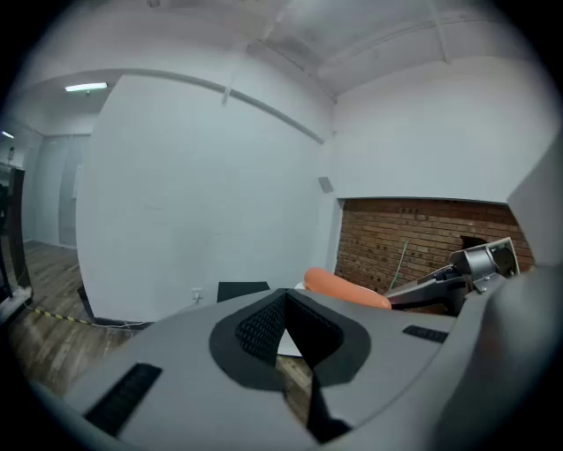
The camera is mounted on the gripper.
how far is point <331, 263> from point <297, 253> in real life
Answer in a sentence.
Going straight from point <297, 253> to point <331, 263> covers 1.8 feet.
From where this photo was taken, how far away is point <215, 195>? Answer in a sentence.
Point <215, 195> has a depth from the camera of 3.1 feet.
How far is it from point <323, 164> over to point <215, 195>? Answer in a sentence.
Point <323, 164> and point <215, 195> sit about 4.2 feet from each other.
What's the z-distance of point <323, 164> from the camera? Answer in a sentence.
The distance between the camera and point <323, 164> comes out to 4.9 feet.
